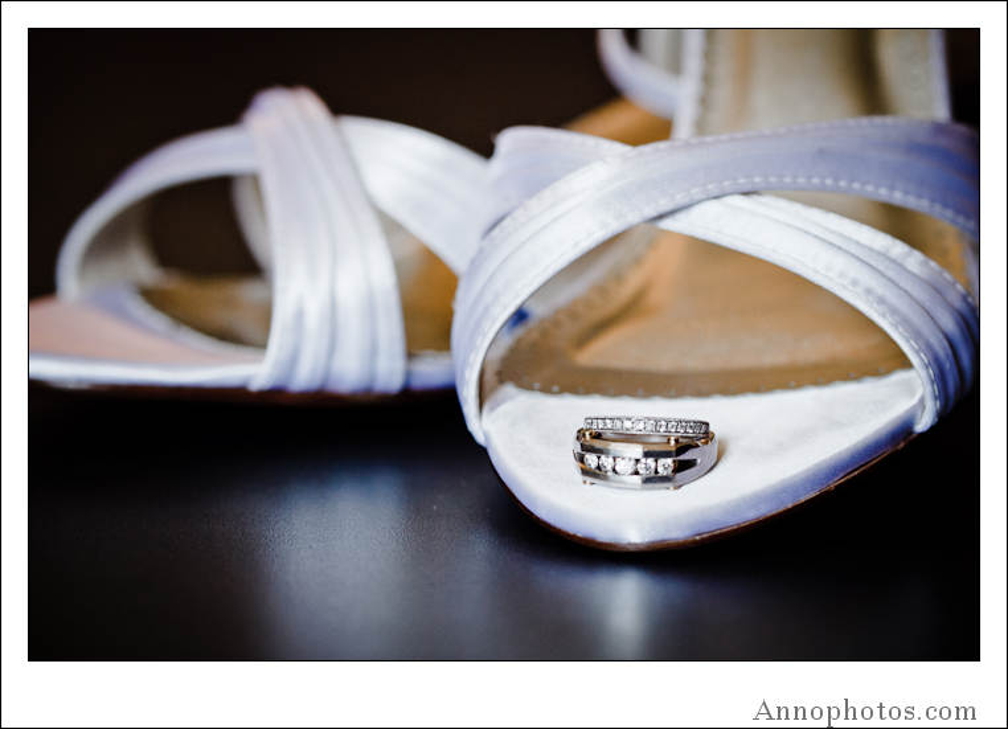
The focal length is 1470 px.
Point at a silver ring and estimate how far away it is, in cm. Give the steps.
Position in the image: (644, 451)
Edges: (574, 451), (716, 450)
Span in the image = sqrt((716 - 574)**2 + (451 - 450)**2) = 142 px
Physical span ~ 2.2 cm
Distance from the camera = focal length * physical span / span in the image = 1470 * 2.2 / 142 = 22.8 cm
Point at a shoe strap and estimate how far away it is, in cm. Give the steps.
Position in the image: (758, 229)
Edges: (496, 225), (976, 229)
Span in the image = sqrt((976 - 496)**2 + (229 - 225)**2) = 480 px
Physical span ~ 8.2 cm
Distance from the camera = focal length * physical span / span in the image = 1470 * 8.2 / 480 = 25.1 cm
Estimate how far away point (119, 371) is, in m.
0.291
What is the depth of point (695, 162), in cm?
25.1
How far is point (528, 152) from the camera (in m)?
0.264
